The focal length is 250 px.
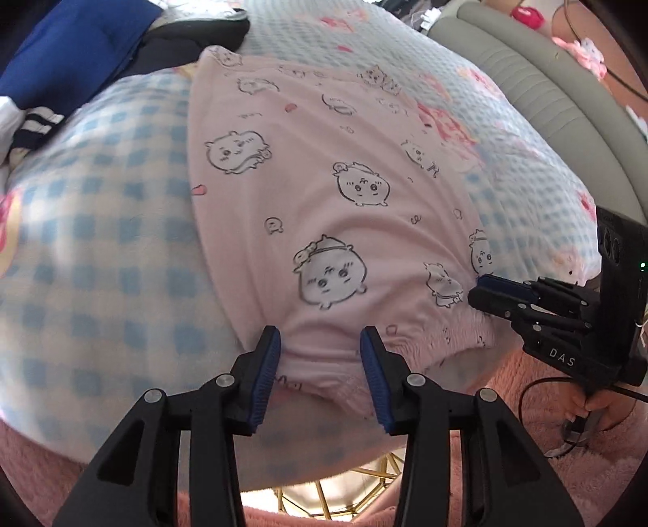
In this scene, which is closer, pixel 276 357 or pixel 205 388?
pixel 205 388

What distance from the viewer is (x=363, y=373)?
12.0cm

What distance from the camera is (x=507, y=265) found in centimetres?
19.8

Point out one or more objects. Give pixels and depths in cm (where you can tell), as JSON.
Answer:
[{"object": "blue-and-white checked blanket", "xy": [101, 243]}, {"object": "fluffy pink sleeve", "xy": [544, 485]}, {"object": "pink garment", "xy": [324, 195], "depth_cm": 15.0}]

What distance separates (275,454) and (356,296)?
0.092 m

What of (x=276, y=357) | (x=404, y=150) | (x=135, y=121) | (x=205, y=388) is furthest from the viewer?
(x=404, y=150)

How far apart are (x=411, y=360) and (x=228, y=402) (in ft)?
0.347

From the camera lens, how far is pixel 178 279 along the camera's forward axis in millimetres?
107

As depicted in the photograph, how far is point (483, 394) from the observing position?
0.064 metres

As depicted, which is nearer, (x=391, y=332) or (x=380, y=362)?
(x=380, y=362)

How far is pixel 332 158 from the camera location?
164 mm

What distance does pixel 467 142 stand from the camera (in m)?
0.313

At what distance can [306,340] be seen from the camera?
120 millimetres

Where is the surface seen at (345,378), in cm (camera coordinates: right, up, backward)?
(1.4, -5.4, -11.6)

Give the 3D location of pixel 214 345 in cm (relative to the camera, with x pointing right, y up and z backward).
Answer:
(-4.7, -3.4, -10.3)

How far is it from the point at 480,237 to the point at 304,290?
17.9 centimetres

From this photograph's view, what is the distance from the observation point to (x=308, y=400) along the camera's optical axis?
10.9 cm

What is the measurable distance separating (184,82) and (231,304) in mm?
237
